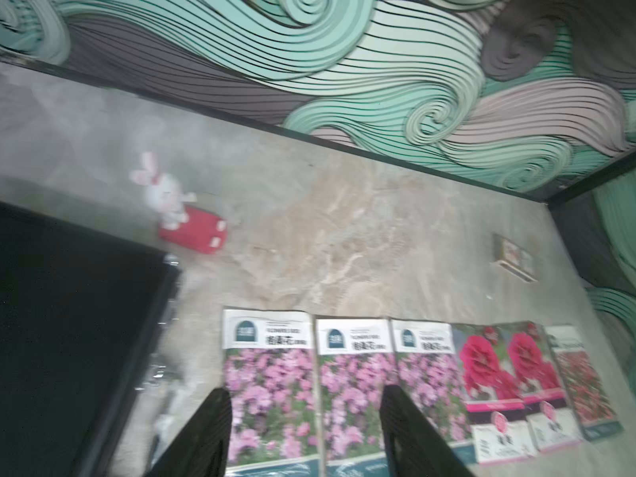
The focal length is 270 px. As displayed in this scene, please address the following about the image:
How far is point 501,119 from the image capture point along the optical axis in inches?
21.65

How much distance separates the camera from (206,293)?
0.319m

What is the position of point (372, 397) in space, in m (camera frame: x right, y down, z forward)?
(0.069, 0.190, 0.340)

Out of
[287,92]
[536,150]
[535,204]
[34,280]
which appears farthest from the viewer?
[535,204]

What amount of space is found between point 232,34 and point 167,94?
14.0 cm

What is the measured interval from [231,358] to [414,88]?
47.8 cm

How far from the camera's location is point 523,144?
0.607 meters

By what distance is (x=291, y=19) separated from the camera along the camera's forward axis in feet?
1.177

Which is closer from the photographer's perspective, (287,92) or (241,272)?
(241,272)

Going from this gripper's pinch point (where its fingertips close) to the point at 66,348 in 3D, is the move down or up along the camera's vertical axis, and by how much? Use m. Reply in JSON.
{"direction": "down", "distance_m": 0.031}

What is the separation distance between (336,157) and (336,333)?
302mm

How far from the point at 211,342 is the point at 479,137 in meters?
0.620

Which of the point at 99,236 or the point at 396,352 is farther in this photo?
the point at 396,352

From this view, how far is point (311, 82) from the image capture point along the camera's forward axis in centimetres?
43.1

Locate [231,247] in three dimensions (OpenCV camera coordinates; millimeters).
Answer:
(-117, 11, 356)

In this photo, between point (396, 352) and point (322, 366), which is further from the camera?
point (396, 352)

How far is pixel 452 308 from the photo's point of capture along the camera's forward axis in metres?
0.457

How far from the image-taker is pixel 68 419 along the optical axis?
0.613 ft

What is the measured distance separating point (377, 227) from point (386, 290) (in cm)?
10.6

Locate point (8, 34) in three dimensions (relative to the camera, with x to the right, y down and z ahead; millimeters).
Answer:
(-409, -253, 338)

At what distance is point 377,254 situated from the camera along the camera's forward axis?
0.445 metres

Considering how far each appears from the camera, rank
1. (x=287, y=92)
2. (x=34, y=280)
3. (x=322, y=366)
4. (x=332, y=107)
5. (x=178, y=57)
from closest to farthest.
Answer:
(x=34, y=280), (x=322, y=366), (x=178, y=57), (x=287, y=92), (x=332, y=107)

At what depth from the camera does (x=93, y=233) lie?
0.244 metres

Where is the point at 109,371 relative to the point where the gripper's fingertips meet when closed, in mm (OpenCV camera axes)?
(-165, 49, 113)

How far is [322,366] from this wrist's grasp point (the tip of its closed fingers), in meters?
0.259

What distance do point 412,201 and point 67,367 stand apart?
0.535m

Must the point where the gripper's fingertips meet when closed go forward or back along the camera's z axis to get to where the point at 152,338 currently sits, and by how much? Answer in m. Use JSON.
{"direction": "forward", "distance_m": 0.133}
